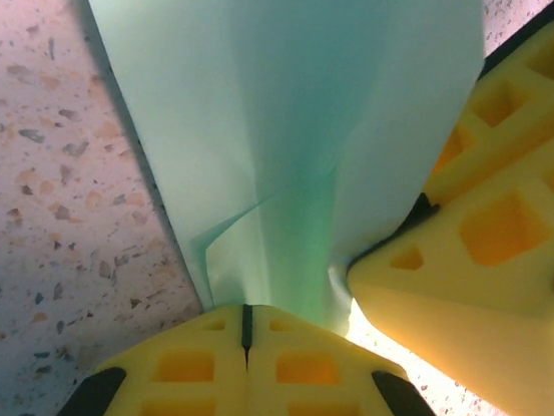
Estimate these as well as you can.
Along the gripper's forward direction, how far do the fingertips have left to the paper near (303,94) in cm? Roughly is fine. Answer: 3 centimeters ahead.
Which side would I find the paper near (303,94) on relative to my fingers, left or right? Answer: Confirmed: right.
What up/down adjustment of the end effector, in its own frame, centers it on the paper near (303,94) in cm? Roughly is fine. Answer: 5 centimeters up relative to the gripper axis.
